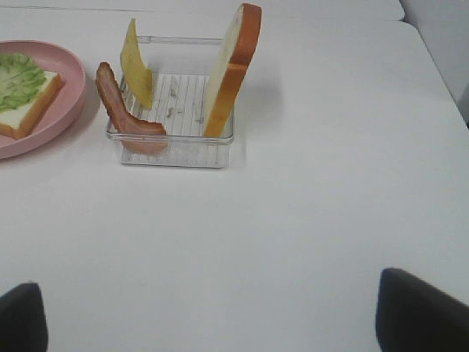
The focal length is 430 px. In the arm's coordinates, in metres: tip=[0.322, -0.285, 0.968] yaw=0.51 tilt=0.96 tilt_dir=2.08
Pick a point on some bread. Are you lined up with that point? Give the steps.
Bread: pixel (240, 43)
Going straight down, the gripper lands: below the image
Error right in the image ≈ 0.040 m
Error up in the image ≈ 0.310 m
Image right, in the arm's axes = (cos(yaw), sin(yaw)) = (cos(0.51), sin(0.51)) = (0.873, 0.488)
Image up, in the arm's axes = (-sin(yaw), cos(yaw)) = (-0.488, 0.873)
Move = error right × image right + error up × image up = 0.040 × (0.873, 0.488) + 0.310 × (-0.488, 0.873) = (-0.116, 0.290) m
New position = tip + move = (0.322, -0.285) + (-0.116, 0.290) = (0.206, 0.005) m
Distance to move = √((-0.116)² + 0.290²) = 0.312 m
Lined up (within 0.02 m)? 0.312 ≥ 0.02, so no
